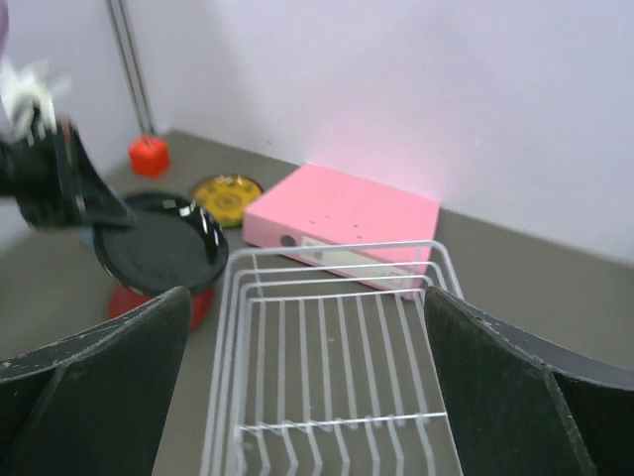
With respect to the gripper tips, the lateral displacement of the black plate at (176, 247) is 163 mm to the left.
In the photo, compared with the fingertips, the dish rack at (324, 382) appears lower.
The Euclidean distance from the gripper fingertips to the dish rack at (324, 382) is 426 mm.
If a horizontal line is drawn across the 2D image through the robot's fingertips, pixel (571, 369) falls below it.
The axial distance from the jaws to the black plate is 212 mm.
